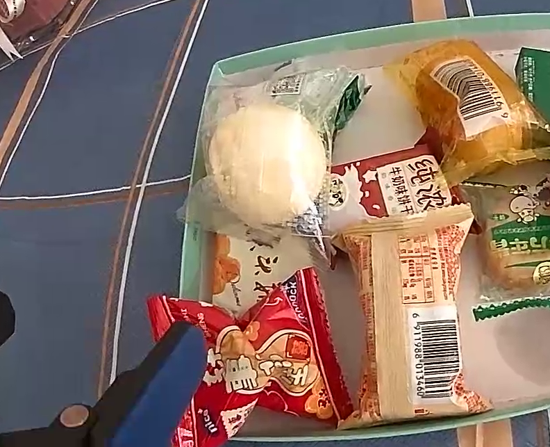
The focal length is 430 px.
From where this photo was taken, how far away is the point at (238,190)? -> Around 19.0 centimetres.
Length of the straight line joining the point at (198,78) and the point at (335,420)? -> Around 26.6 centimetres.
Give me the depth of the point at (62,377). -> Around 24.8 centimetres.
i need the depth for the point at (444,334) -> Around 15.1 centimetres.
Check if the point at (335,420) is closer to camera than the point at (28,350). -> Yes.
Say whether the point at (198,78) sits closer to the lens than the point at (456,85) does. -> No.
